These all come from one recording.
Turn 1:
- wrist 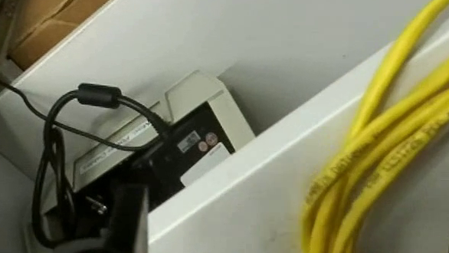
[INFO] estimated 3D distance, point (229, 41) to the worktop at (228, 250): 13.2 in
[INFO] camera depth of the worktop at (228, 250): 8.3 in
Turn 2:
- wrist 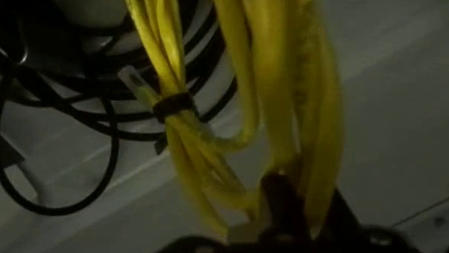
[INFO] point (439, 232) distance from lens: 17.9 in
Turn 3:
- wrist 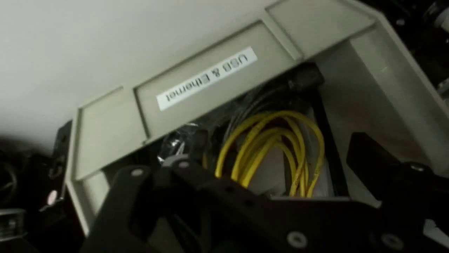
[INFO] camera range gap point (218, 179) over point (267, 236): 1.0 in
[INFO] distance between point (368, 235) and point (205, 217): 2.1 in
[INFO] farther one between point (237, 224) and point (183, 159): Point (183, 159)
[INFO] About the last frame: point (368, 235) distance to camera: 2.8 in
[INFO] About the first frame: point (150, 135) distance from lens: 17.6 in
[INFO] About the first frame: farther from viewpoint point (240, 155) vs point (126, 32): Point (126, 32)
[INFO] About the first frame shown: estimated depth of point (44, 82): 20.0 in
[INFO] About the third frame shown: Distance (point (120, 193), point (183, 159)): 1.2 in
